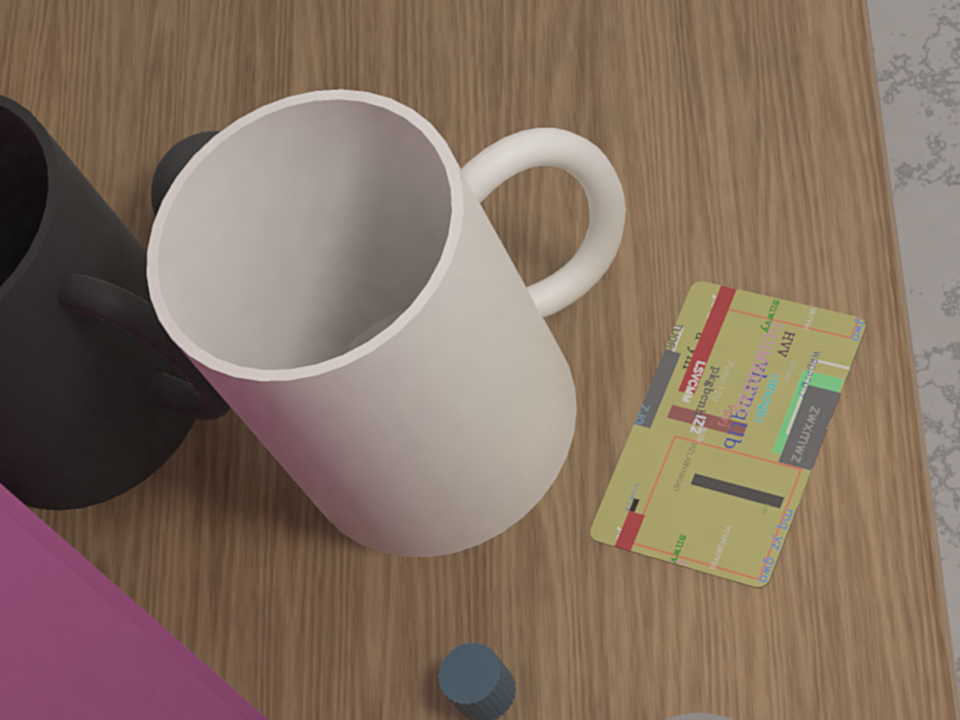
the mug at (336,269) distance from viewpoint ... 64.7 cm.
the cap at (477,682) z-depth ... 59.8 cm.
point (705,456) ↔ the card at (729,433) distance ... 1.0 cm.
